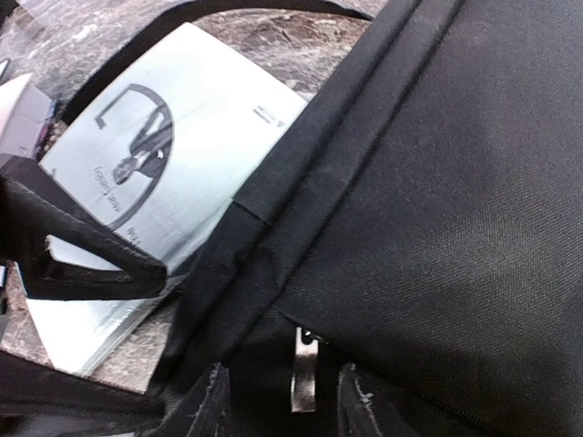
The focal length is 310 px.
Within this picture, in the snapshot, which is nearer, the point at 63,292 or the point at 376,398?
the point at 376,398

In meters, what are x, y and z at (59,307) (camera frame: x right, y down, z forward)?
(-0.134, 0.053, 0.149)

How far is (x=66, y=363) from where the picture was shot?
0.457ft

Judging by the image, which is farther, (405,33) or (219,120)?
(219,120)

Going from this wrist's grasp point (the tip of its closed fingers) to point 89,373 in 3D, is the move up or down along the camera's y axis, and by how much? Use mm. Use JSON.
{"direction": "down", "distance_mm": 42}

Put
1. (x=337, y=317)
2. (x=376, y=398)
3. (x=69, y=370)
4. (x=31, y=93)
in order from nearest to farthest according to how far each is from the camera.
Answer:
(x=376, y=398), (x=337, y=317), (x=69, y=370), (x=31, y=93)

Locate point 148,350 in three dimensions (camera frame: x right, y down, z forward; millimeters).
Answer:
(-76, 73, 153)

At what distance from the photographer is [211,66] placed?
6.87 inches

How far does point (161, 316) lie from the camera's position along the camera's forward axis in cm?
15.7

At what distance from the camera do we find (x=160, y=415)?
0.268ft

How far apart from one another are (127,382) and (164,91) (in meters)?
0.179

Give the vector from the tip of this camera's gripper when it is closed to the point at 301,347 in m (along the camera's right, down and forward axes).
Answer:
(0.006, -0.008, 0.008)

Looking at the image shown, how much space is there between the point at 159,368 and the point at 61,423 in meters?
0.047

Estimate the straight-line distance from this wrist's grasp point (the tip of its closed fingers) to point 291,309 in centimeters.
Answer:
2.3

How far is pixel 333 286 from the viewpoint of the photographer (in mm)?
101

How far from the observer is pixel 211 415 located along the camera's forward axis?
0.236 feet

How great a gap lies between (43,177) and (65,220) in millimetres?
23

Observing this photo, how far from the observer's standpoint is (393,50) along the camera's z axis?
10.6 centimetres

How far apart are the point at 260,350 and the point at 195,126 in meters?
0.121

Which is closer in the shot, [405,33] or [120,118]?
[405,33]

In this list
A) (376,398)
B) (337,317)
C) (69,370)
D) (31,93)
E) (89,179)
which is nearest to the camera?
(376,398)

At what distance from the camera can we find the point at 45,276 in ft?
0.347

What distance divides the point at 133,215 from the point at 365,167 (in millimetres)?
120

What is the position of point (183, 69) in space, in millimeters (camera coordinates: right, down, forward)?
(-64, -96, 179)

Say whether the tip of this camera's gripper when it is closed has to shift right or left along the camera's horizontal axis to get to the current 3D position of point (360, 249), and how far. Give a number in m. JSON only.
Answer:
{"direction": "right", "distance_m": 0.025}

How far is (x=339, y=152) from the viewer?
10.7 cm

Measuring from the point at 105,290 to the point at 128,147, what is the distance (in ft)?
0.306
